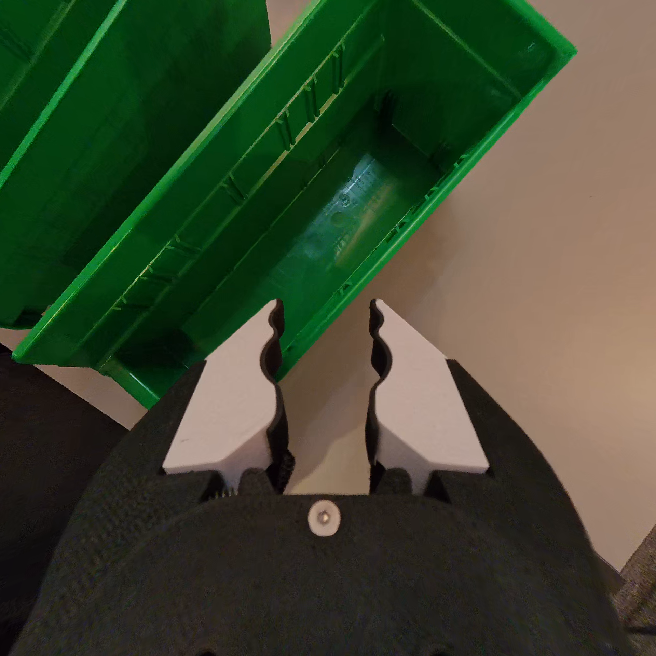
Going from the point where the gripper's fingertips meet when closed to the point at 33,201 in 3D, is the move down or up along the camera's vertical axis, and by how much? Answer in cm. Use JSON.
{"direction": "up", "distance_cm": 5.3}

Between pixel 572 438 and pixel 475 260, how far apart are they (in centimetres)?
16.9

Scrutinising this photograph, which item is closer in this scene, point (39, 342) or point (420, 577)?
point (420, 577)

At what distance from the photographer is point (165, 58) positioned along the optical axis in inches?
5.94

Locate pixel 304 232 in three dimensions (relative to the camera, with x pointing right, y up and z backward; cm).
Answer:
(-1.9, 7.8, -22.6)

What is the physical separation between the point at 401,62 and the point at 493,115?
6.7cm

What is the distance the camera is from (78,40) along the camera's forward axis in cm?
18.4

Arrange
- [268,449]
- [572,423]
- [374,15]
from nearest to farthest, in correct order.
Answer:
[268,449] < [374,15] < [572,423]

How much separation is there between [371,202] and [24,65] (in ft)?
0.80

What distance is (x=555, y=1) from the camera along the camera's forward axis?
218 mm

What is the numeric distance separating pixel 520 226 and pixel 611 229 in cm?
7.2

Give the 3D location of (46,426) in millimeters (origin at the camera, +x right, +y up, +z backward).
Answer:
(-262, -92, -256)

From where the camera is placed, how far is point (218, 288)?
228 mm

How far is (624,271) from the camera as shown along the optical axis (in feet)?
0.73

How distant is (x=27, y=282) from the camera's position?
0.17 m

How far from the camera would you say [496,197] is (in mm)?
225

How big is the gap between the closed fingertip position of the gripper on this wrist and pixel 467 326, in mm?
139

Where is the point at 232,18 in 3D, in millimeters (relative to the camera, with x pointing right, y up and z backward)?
(-56, 183, -163)

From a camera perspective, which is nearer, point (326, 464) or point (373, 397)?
point (373, 397)

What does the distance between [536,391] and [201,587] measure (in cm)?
26.9

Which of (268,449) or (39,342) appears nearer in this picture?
(268,449)

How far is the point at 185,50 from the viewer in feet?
0.51

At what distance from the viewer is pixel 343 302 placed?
5.29 inches

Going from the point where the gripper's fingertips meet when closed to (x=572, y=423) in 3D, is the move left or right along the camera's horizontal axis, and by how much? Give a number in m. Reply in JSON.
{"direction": "right", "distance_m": 0.202}

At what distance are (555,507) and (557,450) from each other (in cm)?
23.7

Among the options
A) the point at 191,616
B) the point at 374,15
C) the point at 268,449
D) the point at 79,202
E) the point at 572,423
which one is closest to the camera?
the point at 191,616

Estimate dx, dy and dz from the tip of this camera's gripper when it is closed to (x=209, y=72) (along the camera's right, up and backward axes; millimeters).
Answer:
(-76, 146, -22)
